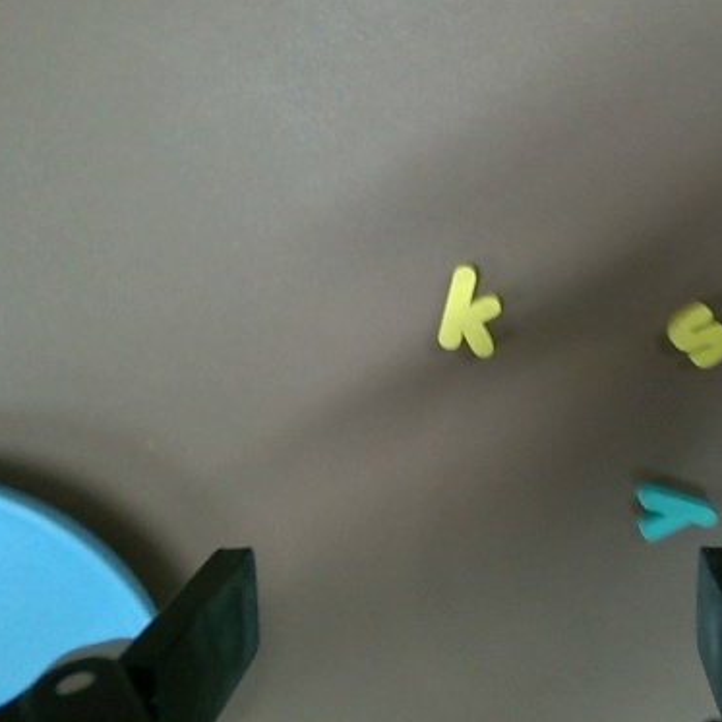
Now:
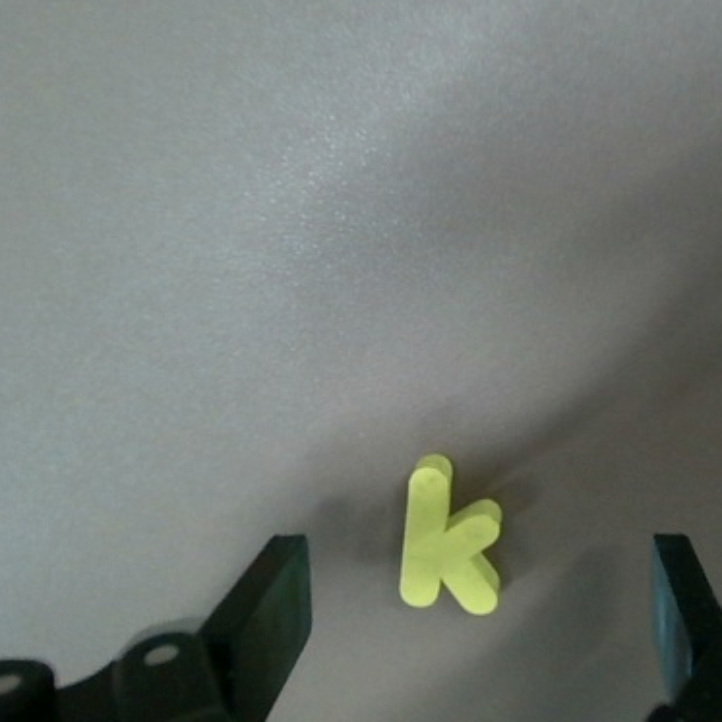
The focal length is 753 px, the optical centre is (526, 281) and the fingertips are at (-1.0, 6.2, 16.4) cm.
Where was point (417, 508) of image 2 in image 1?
[455, 290]
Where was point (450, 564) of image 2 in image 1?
[470, 325]
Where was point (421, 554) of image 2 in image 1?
[454, 317]
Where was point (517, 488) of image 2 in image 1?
[512, 291]
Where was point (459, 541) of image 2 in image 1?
[477, 312]
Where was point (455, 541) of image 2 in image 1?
[475, 311]
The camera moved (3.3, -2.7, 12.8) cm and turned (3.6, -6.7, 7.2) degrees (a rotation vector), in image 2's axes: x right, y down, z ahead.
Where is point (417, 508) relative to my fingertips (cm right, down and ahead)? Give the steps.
In image 1: (455, 290)
Lens distortion: small
With the camera's turn undone = (455, 290) rotated by (-3.6, 6.7, -7.2) degrees = (548, 341)
Disparity in y = 341 - 508 = -167 px
Pixels from centre = 341 - 281 = 60 px
Depth = (focal length * move down - pixels from centre * move ahead) / disparity = (753 * (-2.7) - 60 * 12.8) / (-167) = (-2033.1 - 768) / (-167) = -2801.1 / (-167) = 16.8 cm
Right of the camera = (x - centre x) * depth / focal length = (417 - 526) * 16.8 / 753 = -2.4 cm
Down from the camera = (y - centre y) * depth / focal length = (508 - 281) * 16.8 / 753 = 5.1 cm
Offset = (right, down, depth) - fingertips = (-2.4, 5.1, 16.8) - (-1.0, 6.2, 16.4) = (-1.4, -1.1, 0.4) cm
Is that point where the fingertips would close? maybe
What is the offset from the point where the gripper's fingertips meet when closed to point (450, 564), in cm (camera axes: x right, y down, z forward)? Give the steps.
In image 1: (470, 325)
Lens distortion: small
With the camera's turn undone = (470, 325) rotated by (-3.6, 6.7, -7.2) degrees = (567, 374)
Disparity in y = 374 - 564 = -190 px
Pixels from centre = 374 - 281 = 93 px
Depth = (focal length * move down - pixels from centre * move ahead) / disparity = (753 * (-2.7) - 93 * 12.8) / (-190) = (-2033.1 - 1190.4) / (-190) = -3223.5 / (-190) = 17.0 cm
Right of the camera = (x - centre x) * depth / focal length = (450 - 526) * 17.0 / 753 = -1.7 cm
Down from the camera = (y - centre y) * depth / focal length = (564 - 281) * 17.0 / 753 = 6.4 cm
Offset = (right, down, depth) - fingertips = (-1.7, 6.4, 17.0) - (-1.0, 6.2, 16.4) = (-0.7, 0.2, 0.6) cm
Is that point where the fingertips would close? yes
